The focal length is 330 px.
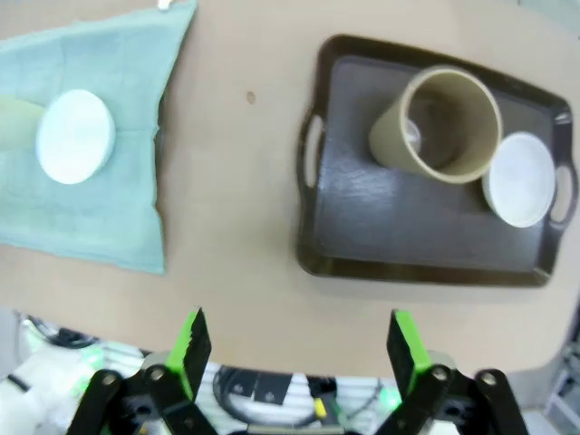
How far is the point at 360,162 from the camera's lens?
0.369 meters

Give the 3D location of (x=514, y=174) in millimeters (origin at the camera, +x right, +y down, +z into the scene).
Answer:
(279, -65, 327)

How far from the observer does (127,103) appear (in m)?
0.332

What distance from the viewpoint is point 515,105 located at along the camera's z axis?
1.075 ft

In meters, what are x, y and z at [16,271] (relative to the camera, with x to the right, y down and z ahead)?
(-0.475, 0.077, 0.449)

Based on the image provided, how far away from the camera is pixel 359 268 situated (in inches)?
15.45

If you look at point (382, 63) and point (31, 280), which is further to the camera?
point (31, 280)

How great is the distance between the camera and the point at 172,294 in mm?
424

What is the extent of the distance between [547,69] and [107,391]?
0.550 m

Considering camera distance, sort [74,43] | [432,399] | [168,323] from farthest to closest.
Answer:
[168,323]
[74,43]
[432,399]

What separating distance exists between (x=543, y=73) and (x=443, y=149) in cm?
21.4

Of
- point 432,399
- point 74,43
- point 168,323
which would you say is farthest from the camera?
point 168,323

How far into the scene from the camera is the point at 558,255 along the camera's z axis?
0.350 m

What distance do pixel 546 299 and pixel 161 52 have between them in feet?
1.995

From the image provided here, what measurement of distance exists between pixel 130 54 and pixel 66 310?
0.401m

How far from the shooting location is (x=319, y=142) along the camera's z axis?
14.18 inches

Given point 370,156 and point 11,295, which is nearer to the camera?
point 370,156

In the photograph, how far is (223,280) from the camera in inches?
16.37

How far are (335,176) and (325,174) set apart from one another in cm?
1.2

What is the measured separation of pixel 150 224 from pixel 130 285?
0.121 m

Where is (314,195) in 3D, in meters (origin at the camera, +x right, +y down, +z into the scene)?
(0.037, -0.038, 0.376)

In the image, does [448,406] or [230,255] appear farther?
[230,255]

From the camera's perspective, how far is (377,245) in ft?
1.261
